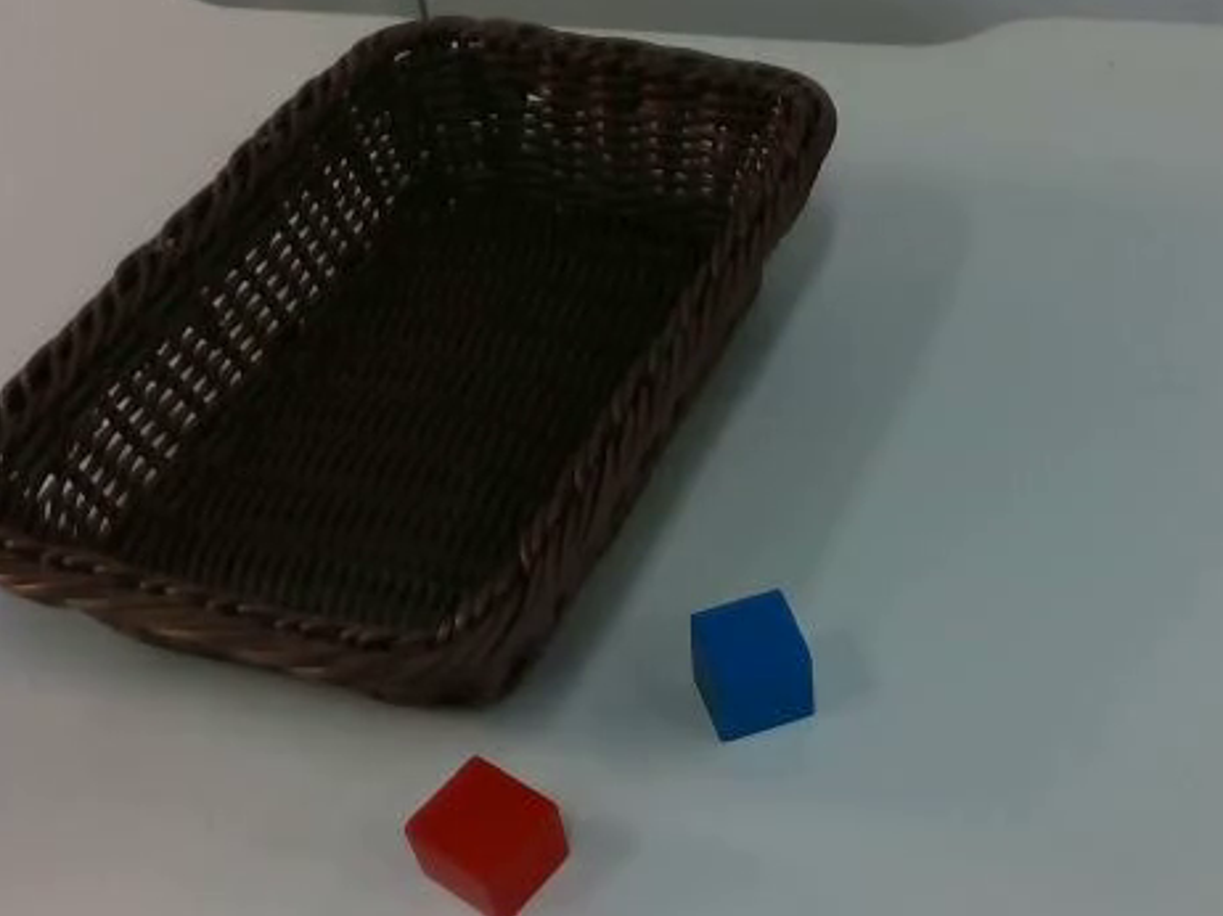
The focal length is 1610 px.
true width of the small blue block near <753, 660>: 4cm
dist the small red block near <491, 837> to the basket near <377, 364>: 22cm
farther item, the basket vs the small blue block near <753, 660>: the basket
